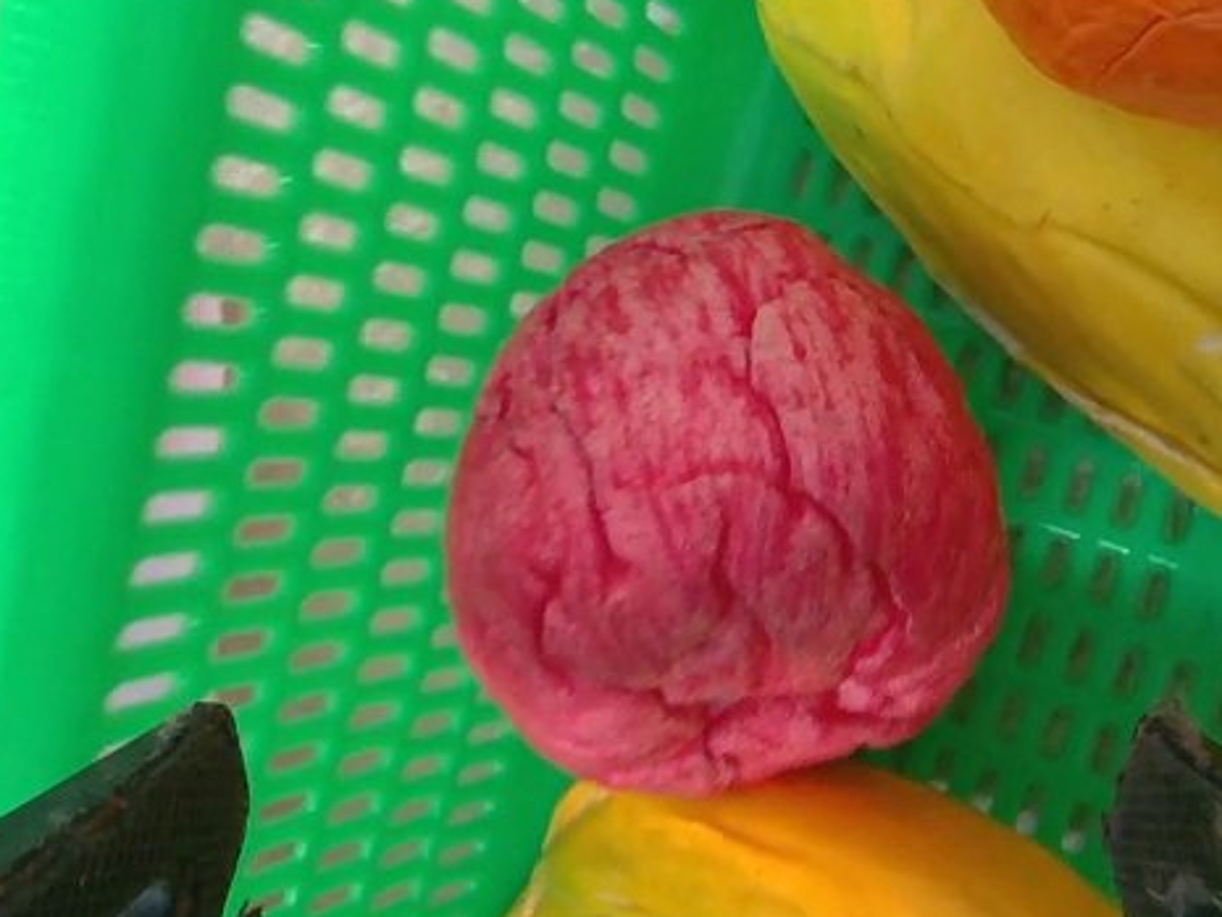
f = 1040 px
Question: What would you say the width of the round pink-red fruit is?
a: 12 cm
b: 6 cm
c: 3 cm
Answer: b

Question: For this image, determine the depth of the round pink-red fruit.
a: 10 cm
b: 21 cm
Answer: a

